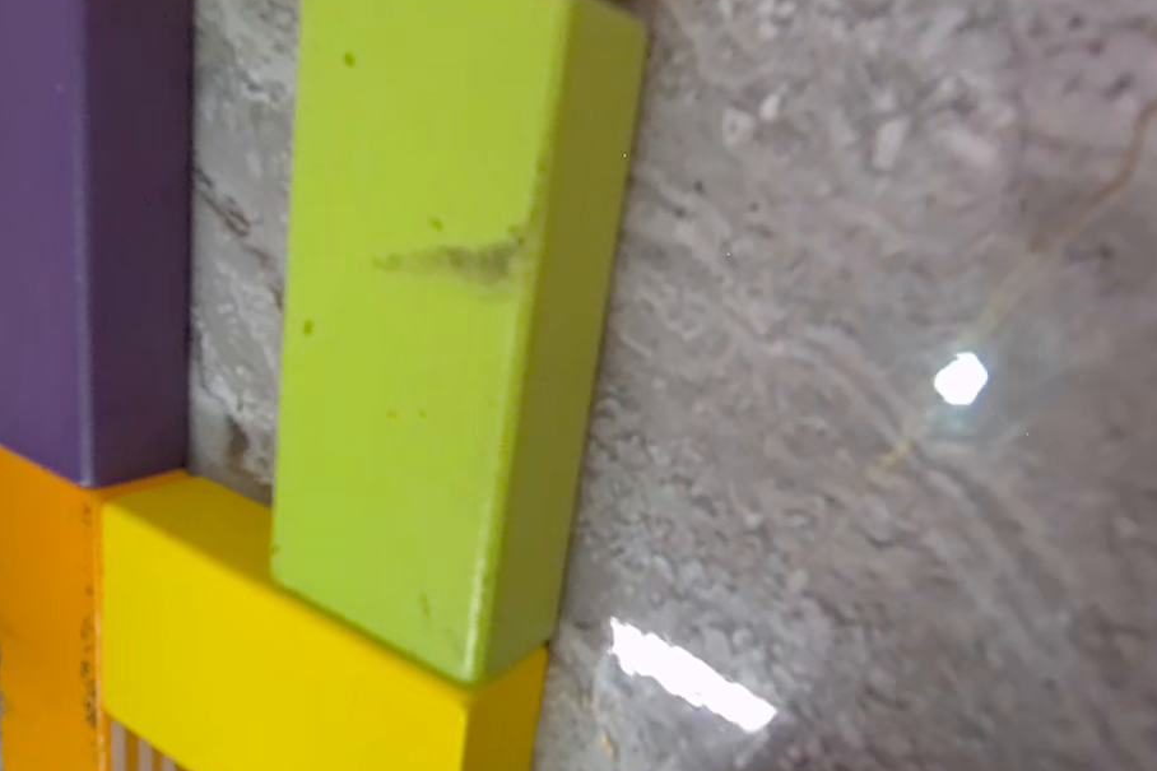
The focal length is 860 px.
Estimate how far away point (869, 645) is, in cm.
8.1
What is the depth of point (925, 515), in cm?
7.6
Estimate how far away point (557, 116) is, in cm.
7.0
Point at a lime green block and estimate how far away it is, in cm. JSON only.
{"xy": [465, 119], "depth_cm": 7.4}
